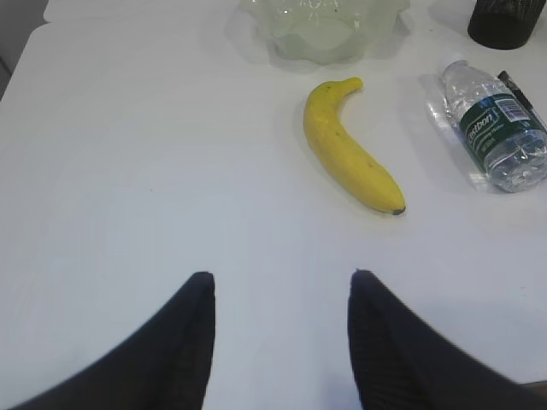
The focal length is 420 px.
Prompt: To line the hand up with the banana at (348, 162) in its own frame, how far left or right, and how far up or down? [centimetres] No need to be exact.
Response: right: 7, down: 5

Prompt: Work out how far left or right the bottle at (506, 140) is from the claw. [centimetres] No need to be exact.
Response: right: 21

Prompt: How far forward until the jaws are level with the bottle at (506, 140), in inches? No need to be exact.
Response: 11

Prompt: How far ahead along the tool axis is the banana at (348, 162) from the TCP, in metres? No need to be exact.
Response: 0.28

